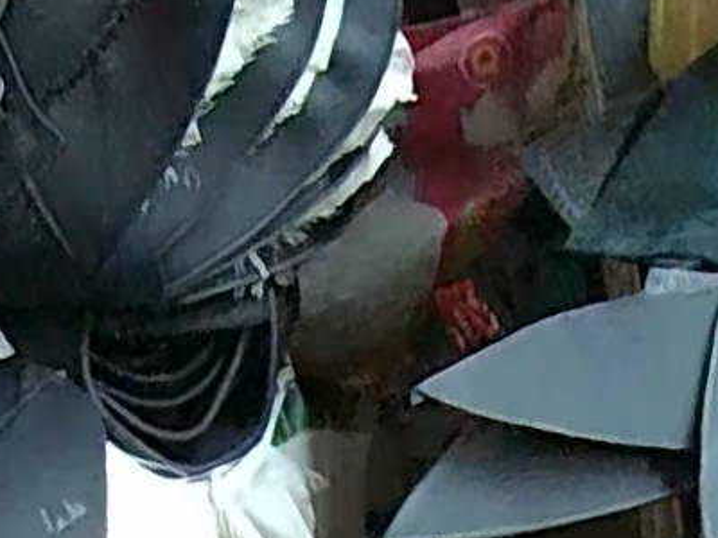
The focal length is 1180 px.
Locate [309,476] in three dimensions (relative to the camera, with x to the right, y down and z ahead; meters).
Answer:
(-0.025, 0.107, 0.607)

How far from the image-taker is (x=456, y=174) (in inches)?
30.33

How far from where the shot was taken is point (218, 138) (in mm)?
569

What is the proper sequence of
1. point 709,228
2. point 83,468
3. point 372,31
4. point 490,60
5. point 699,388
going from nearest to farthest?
point 699,388
point 709,228
point 83,468
point 372,31
point 490,60

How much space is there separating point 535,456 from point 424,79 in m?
0.428

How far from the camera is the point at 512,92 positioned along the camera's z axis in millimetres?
747

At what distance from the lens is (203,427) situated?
2.031 feet

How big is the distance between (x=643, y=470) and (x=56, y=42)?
359 millimetres

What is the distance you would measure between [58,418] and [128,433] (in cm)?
5.0

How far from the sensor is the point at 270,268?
2.056ft

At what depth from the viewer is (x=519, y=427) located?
354mm

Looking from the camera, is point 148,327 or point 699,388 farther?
point 148,327

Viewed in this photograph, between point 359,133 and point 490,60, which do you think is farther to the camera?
point 490,60

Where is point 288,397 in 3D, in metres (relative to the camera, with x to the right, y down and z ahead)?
(-0.040, 0.073, 0.669)

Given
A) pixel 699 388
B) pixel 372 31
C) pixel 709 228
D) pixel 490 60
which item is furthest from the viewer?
pixel 490 60

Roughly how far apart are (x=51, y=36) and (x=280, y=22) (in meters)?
0.108

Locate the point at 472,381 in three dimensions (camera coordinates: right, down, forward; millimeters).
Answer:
(35, 35, 363)

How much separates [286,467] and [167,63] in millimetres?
211

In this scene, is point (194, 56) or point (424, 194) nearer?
point (194, 56)

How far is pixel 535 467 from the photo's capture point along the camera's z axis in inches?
13.72

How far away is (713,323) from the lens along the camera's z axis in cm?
36.4

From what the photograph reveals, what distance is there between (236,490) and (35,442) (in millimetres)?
98

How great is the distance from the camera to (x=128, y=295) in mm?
604
